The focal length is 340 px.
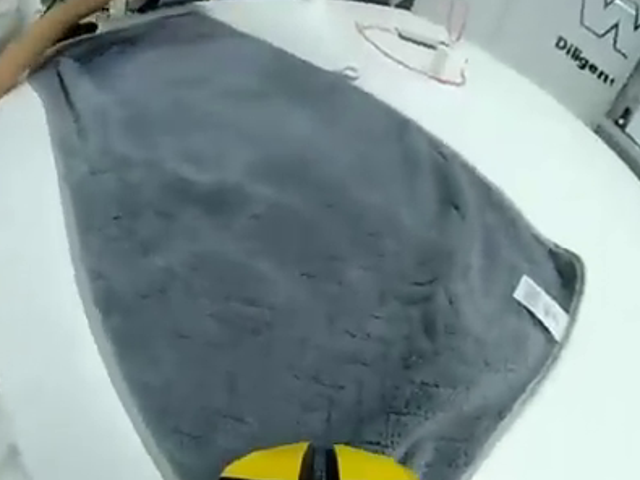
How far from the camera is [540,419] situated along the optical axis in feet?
0.531

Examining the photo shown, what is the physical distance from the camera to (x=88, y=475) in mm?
101

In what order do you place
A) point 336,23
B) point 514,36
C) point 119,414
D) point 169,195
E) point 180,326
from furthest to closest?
point 514,36, point 336,23, point 169,195, point 180,326, point 119,414

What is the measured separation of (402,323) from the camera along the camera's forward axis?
0.183m

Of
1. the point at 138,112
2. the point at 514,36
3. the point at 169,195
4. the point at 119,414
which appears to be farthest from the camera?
the point at 514,36

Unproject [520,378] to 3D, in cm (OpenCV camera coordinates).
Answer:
(12.5, 8.0, 17.2)

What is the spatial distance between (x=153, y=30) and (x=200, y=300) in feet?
1.674

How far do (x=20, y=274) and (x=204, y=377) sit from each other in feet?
0.478

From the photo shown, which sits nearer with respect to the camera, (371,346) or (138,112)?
(371,346)

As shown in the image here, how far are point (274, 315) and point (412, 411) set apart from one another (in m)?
0.084

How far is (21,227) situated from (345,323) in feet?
0.768

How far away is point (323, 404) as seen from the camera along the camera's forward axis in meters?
0.146

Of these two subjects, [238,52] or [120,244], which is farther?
[238,52]

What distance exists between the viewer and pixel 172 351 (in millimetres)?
148

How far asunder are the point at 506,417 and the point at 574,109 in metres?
2.667

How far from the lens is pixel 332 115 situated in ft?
1.028

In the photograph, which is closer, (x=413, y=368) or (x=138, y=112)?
(x=413, y=368)

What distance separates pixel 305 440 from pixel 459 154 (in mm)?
301

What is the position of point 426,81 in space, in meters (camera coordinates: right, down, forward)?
(0.160, -0.244, 0.465)

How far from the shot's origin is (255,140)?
265mm

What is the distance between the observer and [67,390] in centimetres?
12.4

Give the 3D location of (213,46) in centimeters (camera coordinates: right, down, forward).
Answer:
(-13.9, -26.8, 39.6)

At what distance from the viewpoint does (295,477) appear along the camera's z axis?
3.03 inches
